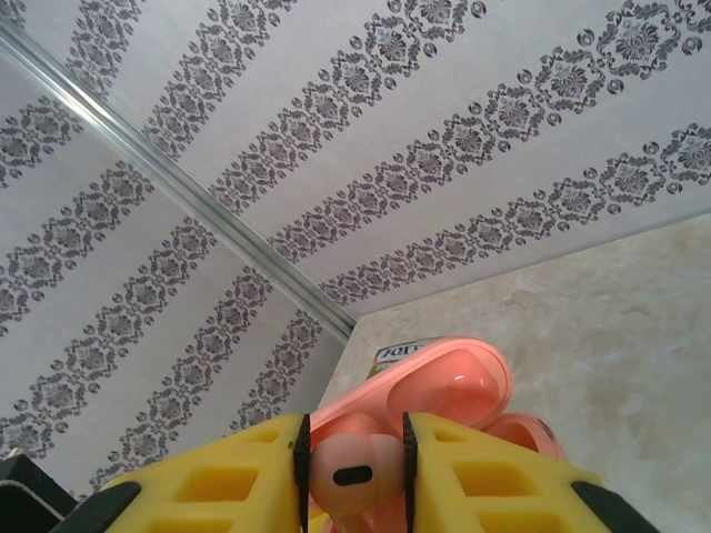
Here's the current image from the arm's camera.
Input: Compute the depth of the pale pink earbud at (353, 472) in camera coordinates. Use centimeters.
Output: That's 8.4 centimeters.
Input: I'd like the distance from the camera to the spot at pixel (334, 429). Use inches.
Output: That's 3.9 inches.
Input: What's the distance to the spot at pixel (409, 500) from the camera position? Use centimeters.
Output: I'd say 8.4 centimeters.
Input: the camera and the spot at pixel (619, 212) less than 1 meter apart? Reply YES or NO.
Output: YES
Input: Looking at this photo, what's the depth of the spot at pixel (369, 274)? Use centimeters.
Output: It's roughly 76.8 centimeters from the lens.
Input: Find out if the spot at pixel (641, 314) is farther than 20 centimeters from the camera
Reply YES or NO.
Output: YES
